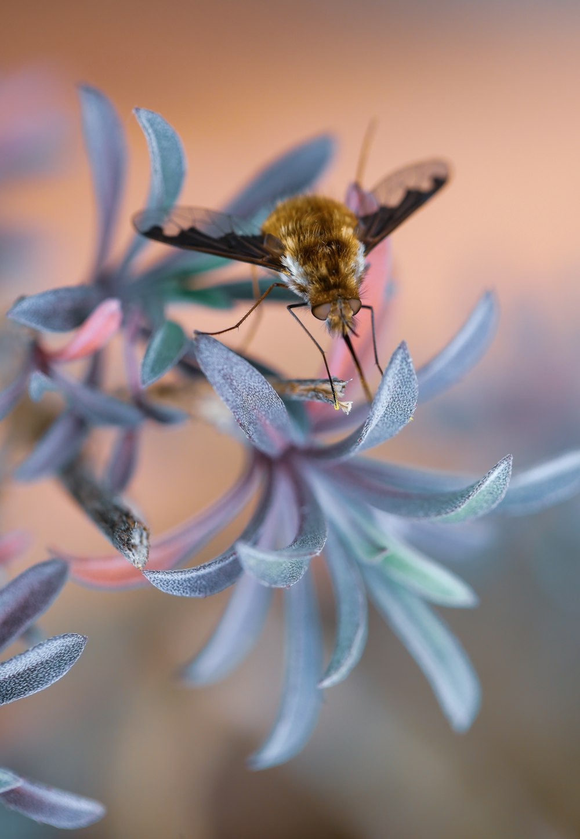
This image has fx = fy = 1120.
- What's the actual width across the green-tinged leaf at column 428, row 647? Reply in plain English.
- The physical width of the green-tinged leaf at column 428, row 647 comes out to 3 mm.
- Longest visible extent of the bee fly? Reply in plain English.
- At full length, the bee fly measures close to 21 mm.
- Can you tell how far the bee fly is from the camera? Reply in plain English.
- The camera depth at the bee fly is 76 mm.
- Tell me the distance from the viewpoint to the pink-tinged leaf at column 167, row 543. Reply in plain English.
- The camera is separated from the pink-tinged leaf at column 167, row 543 by 80 mm.
